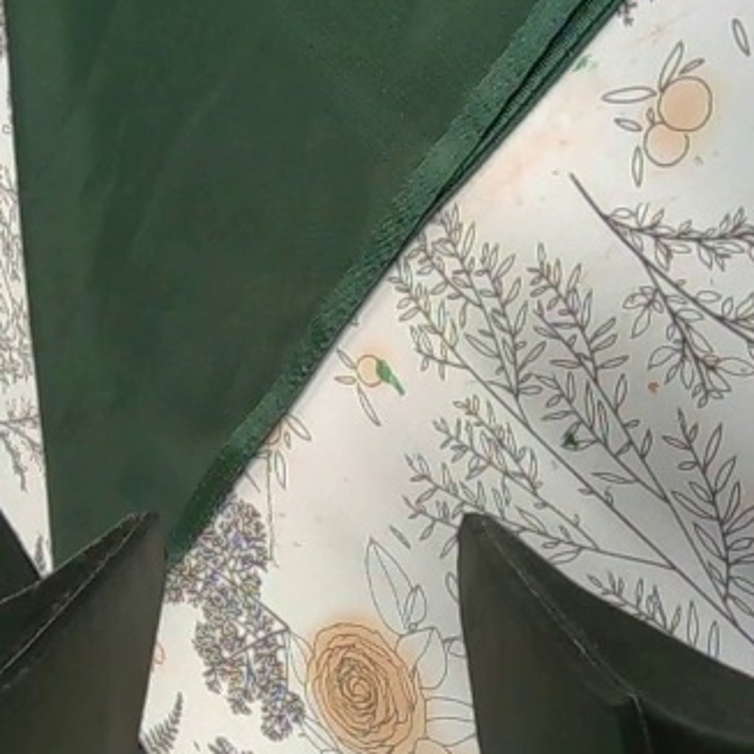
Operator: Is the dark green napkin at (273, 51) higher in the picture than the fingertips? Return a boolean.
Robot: true
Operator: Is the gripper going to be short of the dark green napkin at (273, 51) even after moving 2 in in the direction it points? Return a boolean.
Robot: true
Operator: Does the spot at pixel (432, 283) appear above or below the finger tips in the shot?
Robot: above
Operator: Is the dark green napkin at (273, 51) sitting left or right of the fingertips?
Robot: left
